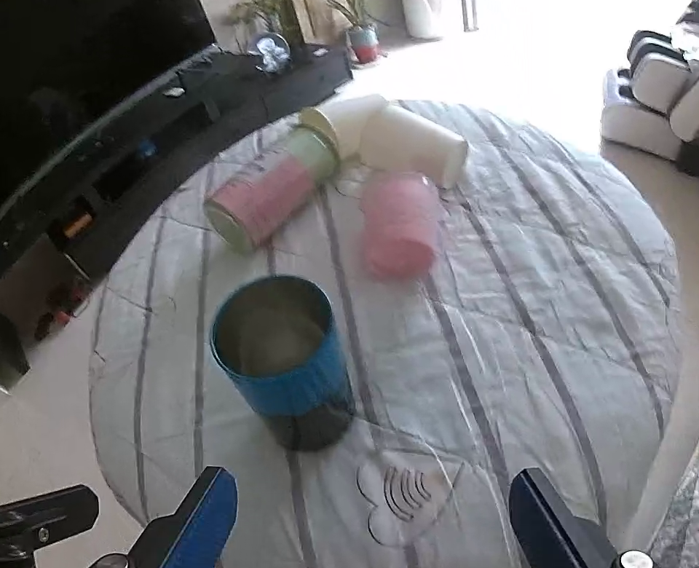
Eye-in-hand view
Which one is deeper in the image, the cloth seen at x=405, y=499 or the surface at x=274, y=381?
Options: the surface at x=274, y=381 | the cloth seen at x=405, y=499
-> the cloth seen at x=405, y=499
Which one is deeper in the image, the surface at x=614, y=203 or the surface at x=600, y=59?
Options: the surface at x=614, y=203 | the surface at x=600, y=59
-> the surface at x=600, y=59
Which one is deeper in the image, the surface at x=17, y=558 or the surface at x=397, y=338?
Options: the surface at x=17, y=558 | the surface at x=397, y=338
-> the surface at x=397, y=338
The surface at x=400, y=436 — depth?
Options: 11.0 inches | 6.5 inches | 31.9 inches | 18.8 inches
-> 11.0 inches
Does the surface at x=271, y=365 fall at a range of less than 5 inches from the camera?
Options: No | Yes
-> No
